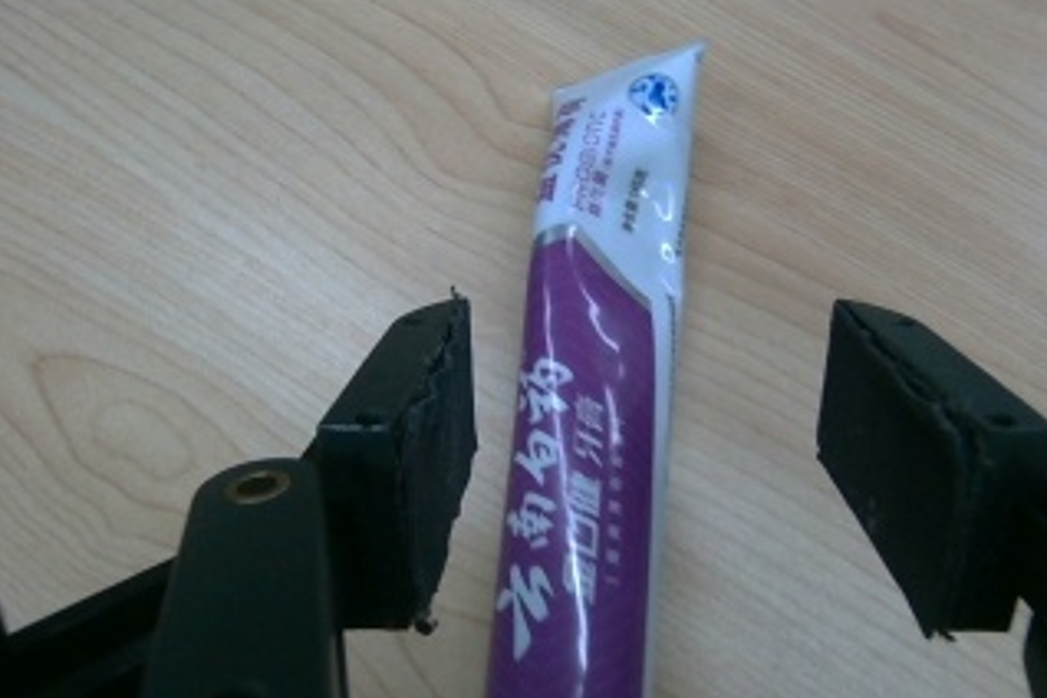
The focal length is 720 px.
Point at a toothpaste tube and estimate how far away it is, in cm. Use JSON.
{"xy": [587, 479], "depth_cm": 13.5}
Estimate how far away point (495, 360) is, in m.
0.17
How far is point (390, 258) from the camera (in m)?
0.18
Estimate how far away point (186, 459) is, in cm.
15.3
